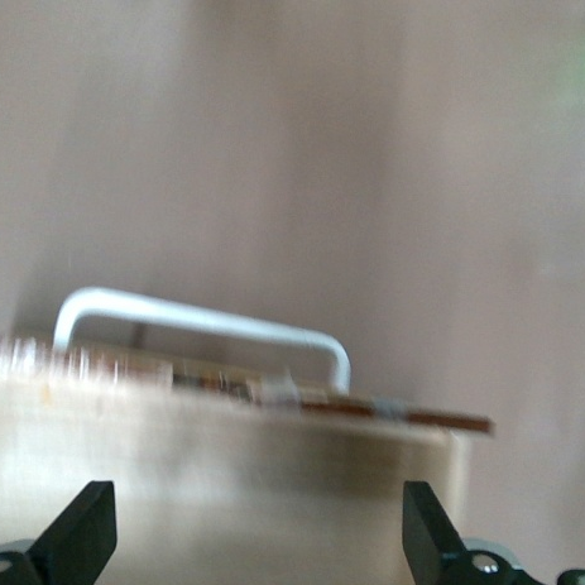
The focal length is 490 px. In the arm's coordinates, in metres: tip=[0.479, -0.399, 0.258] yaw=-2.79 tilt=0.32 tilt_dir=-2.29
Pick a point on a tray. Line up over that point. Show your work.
Tray: at (200, 455)
Where the gripper would land: (201, 414)
Error right in the picture ≈ -0.002 m
Error up in the picture ≈ -0.028 m
Picture right, in the arm's axes = (cos(yaw), sin(yaw)) = (cos(-2.79), sin(-2.79)) = (-0.939, -0.344)
Picture up, in the arm's axes = (-sin(yaw), cos(yaw)) = (0.344, -0.939)
Move = error right · picture right + error up · picture up = -0.002 · (-0.939, -0.344) + (-0.028) · (0.344, -0.939) = (-0.008, 0.027) m
New position = tip + move = (0.479, -0.399) + (-0.008, 0.027) = (0.471, -0.372) m
Distance to move = √((-0.008)² + 0.027²) = 0.028 m
Lined up before the move (within 0.02 m)? 0.028 ≥ 0.02, so no
